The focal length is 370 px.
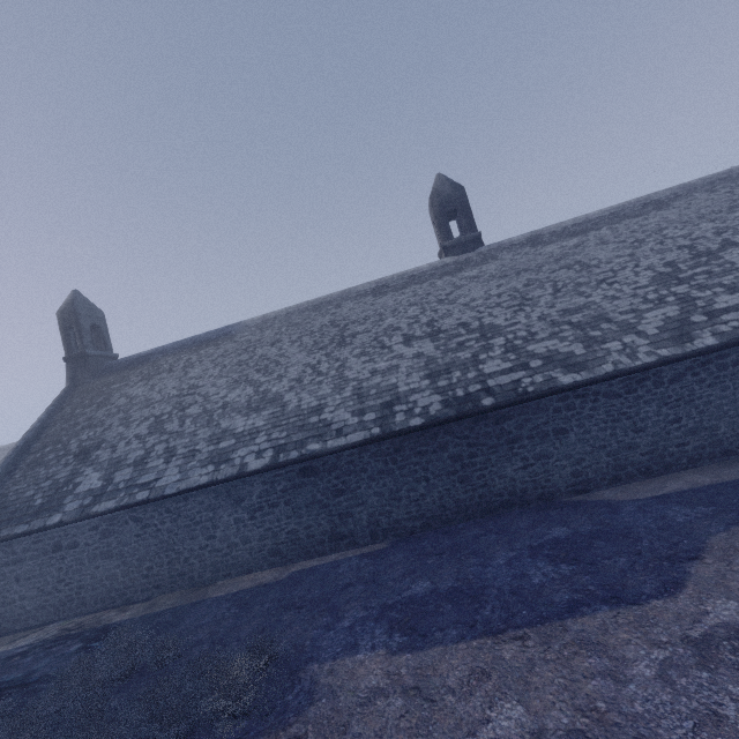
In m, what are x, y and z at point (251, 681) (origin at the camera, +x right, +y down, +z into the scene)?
(-1.97, 5.19, 6.14)

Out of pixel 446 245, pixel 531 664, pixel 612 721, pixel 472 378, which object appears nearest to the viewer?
pixel 612 721

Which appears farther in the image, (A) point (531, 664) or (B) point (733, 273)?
(B) point (733, 273)

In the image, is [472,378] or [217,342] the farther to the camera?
[217,342]

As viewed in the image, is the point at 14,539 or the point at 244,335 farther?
the point at 244,335

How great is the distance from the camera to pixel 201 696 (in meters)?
5.70

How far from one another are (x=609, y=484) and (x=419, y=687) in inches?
291

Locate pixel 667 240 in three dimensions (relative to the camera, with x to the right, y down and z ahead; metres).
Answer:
(10.78, -4.65, 13.34)

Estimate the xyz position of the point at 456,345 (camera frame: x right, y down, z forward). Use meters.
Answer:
(2.88, -0.78, 12.20)

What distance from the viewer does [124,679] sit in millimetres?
7004

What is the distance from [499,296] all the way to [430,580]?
10043 mm

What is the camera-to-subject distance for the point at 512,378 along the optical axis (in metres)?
10.5

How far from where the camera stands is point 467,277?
15.5 meters

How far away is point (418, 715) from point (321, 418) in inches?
300

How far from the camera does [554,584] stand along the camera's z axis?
644 cm

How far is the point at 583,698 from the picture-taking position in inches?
169

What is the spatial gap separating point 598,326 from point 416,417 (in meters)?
6.21

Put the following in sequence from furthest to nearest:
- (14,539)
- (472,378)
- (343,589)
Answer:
(14,539), (472,378), (343,589)

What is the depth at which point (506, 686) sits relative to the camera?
4719 mm

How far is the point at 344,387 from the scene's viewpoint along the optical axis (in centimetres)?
1217

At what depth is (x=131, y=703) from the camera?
19.3 feet

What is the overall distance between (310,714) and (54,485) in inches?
492

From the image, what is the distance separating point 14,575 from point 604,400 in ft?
60.2
